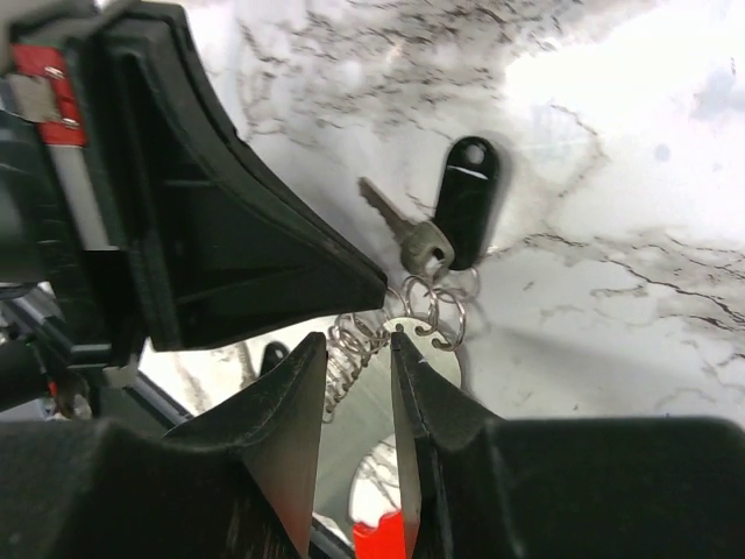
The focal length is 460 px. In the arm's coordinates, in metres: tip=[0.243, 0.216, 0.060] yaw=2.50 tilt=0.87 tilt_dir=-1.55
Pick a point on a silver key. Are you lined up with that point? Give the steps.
Silver key: at (423, 243)
Where the gripper would land if lowered straight down: (427, 308)
Error right in the image ≈ -0.001 m
Error up in the image ≈ 0.027 m
Image right, in the arm's axes = (cos(yaw), sin(yaw)) = (cos(2.50), sin(2.50)) = (-0.801, 0.598)
Image up, in the arm's axes = (-sin(yaw), cos(yaw)) = (-0.598, -0.801)
Move = error right × image right + error up × image up = -0.001 × (-0.801, 0.598) + 0.027 × (-0.598, -0.801) = (-0.015, -0.022) m
Goal = tip + move = (0.243, 0.216) + (-0.015, -0.022) = (0.228, 0.194) m
Distance to move = √((-0.015)² + (-0.022)²) = 0.027 m
Lined up (within 0.02 m)? 0.027 ≥ 0.02, so no
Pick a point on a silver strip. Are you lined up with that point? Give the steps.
Silver strip: at (68, 160)
Where the gripper would land if lowered straight down: (427, 308)
Error right in the image ≈ -0.030 m
Error up in the image ≈ 0.057 m
Image right, in the arm's axes = (cos(yaw), sin(yaw)) = (cos(2.50), sin(2.50)) = (-0.801, 0.598)
Image up, in the arm's axes = (-sin(yaw), cos(yaw)) = (-0.598, -0.801)
Move = error right × image right + error up × image up = -0.030 × (-0.801, 0.598) + 0.057 × (-0.598, -0.801) = (-0.010, -0.064) m
Goal = tip + move = (0.243, 0.216) + (-0.010, -0.064) = (0.233, 0.152) m
Distance to move = √((-0.010)² + (-0.064)²) = 0.065 m
Lined up (within 0.02 m)? 0.065 ≥ 0.02, so no
